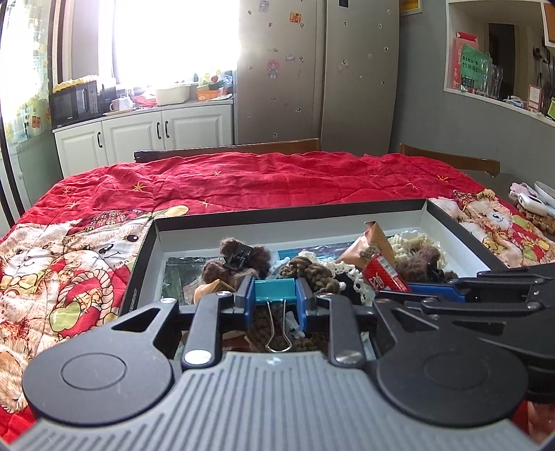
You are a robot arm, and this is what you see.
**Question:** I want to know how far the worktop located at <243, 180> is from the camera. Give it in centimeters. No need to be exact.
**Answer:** 39

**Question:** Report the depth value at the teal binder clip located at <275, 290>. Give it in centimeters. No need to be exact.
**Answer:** 14

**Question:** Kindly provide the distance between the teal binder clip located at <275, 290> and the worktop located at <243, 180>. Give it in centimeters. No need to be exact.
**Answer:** 28

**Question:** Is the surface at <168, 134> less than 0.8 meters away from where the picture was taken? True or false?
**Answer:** false

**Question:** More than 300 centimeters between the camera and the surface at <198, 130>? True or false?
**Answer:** false

